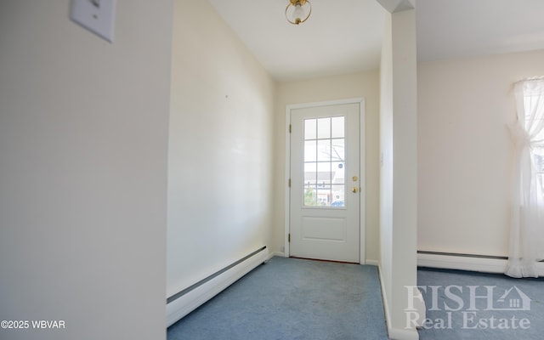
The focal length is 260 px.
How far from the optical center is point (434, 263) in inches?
119

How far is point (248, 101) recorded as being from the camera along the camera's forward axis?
2.95m

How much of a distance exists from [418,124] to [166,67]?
3380 mm

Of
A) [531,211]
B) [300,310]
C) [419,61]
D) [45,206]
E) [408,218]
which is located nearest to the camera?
[45,206]

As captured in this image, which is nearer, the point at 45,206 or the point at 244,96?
the point at 45,206

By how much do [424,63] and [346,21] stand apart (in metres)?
1.50

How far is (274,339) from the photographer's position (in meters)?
1.64

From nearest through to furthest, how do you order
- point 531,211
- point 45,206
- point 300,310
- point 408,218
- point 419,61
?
point 45,206
point 408,218
point 300,310
point 531,211
point 419,61

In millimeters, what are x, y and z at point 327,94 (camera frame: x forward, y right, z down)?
(3527, 765, -1034)

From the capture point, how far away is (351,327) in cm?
179

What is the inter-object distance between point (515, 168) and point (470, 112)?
0.78 metres

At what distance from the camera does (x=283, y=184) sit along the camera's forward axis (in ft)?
12.0

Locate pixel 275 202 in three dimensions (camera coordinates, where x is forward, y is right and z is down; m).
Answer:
(3.70, 0.06, 0.47)

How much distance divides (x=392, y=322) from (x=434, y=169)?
7.03 feet

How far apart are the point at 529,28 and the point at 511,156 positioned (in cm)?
131

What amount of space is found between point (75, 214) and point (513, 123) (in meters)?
3.95

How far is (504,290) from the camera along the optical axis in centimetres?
243

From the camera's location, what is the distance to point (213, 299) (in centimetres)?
218

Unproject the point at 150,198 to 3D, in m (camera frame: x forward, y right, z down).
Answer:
(0.53, -0.25, 0.06)

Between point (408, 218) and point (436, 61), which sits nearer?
point (408, 218)

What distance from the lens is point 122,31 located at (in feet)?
1.54

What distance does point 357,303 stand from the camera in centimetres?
216

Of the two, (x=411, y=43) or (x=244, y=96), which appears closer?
(x=411, y=43)
